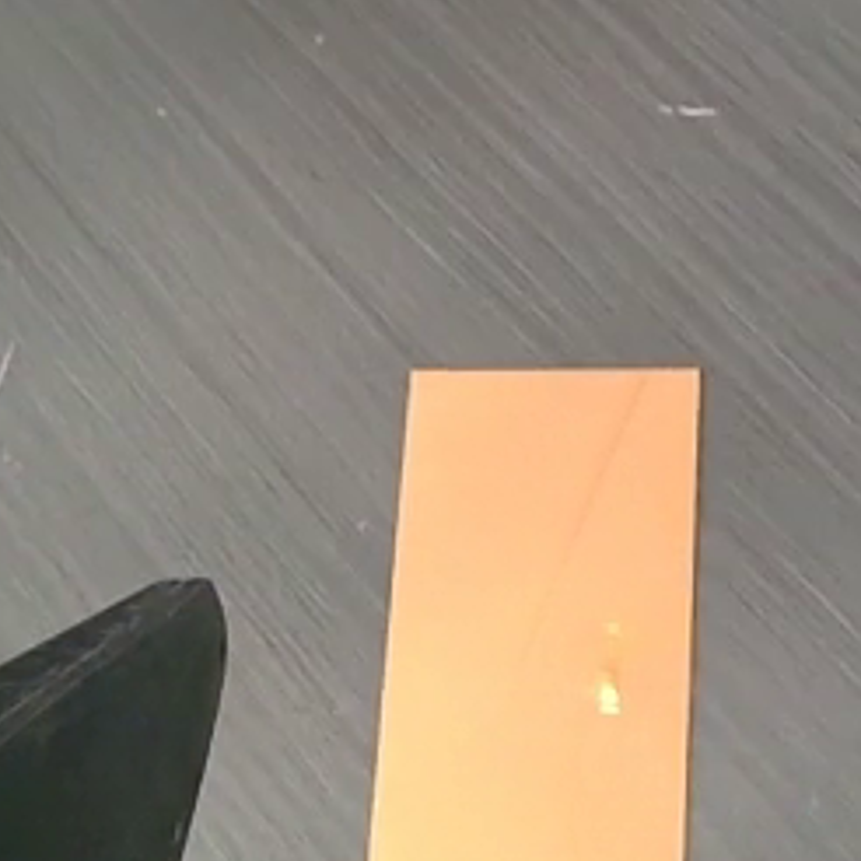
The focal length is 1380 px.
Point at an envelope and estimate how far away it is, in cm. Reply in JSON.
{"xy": [526, 831], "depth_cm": 47.0}
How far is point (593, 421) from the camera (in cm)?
50.5
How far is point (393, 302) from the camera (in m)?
0.53
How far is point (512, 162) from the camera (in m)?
0.54
